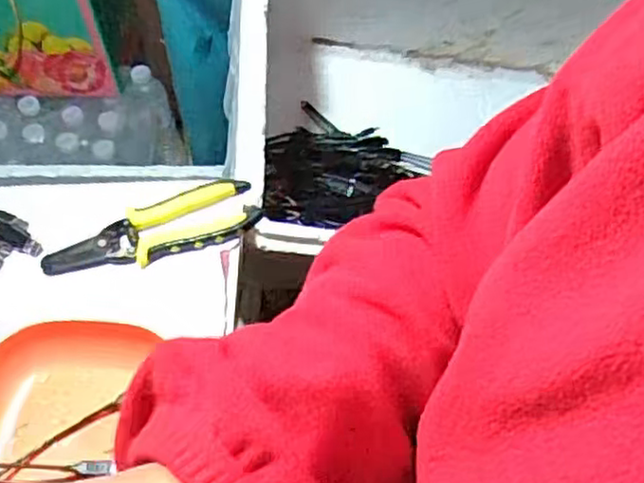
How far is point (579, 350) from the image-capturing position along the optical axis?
24.3 cm

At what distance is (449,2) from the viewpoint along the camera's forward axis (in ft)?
2.548

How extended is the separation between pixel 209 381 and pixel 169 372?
26 millimetres

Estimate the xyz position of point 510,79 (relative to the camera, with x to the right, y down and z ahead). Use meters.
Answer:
(0.252, -0.216, 0.907)

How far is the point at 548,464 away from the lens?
0.843 feet

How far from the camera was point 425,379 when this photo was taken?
1.125 feet

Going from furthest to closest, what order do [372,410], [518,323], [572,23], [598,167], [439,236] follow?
[572,23]
[439,236]
[372,410]
[518,323]
[598,167]

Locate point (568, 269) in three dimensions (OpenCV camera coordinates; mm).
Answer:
(90, 10, 250)

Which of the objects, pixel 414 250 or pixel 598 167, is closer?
pixel 598 167

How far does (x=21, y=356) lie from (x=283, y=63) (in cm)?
52.2

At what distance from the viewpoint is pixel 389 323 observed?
341 millimetres

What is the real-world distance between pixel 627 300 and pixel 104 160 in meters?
0.907

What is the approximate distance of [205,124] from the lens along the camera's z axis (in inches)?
37.89

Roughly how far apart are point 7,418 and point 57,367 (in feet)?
0.147

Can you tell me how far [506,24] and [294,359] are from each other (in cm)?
64.5

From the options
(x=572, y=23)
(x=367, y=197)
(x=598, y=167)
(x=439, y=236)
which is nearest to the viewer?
(x=598, y=167)

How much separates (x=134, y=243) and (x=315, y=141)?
32.0 centimetres

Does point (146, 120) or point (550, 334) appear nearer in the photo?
point (550, 334)

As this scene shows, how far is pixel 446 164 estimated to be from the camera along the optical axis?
0.388 metres

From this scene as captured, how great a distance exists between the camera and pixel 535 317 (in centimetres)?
26.1

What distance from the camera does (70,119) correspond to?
1051 millimetres

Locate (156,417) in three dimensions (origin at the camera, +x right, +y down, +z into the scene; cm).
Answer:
(-7.2, 7.6, 30.2)
